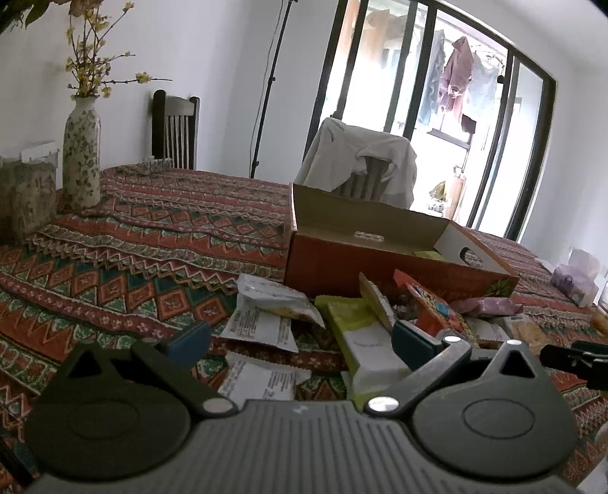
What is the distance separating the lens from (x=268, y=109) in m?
1.790

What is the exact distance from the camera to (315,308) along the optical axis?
0.252m

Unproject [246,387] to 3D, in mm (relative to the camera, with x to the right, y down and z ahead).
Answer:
(-33, 79, 152)

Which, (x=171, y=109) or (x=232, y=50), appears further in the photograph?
(x=232, y=50)

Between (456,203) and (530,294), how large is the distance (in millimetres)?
3835

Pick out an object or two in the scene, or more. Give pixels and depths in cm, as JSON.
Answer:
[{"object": "floral vase", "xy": [82, 152], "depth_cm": 33.3}, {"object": "dark wooden chair", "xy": [176, 129], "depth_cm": 90.0}]

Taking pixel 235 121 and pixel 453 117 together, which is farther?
pixel 453 117

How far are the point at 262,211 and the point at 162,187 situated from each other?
0.760ft

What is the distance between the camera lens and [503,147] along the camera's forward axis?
2.008 metres

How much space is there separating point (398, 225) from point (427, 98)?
8.077 ft

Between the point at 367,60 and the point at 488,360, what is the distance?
2.552 meters

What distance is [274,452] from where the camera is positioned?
1.72 inches

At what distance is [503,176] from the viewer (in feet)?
7.418

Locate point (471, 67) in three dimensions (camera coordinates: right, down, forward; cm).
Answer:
(177.6, -195.0, 211.0)

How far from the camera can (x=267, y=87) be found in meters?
1.554

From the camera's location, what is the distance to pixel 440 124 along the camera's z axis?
338.3 centimetres

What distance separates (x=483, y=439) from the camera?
0.132 feet

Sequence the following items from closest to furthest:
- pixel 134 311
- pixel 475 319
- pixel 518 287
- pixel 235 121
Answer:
pixel 134 311, pixel 475 319, pixel 518 287, pixel 235 121
